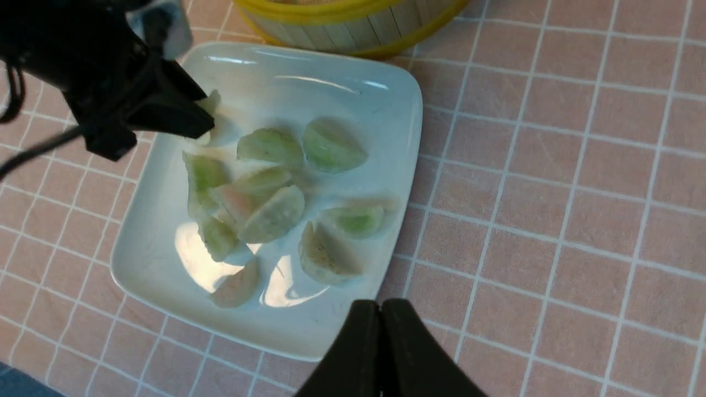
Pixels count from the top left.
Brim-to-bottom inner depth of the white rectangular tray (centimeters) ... 1.9
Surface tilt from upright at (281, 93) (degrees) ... 86
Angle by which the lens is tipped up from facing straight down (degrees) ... 22
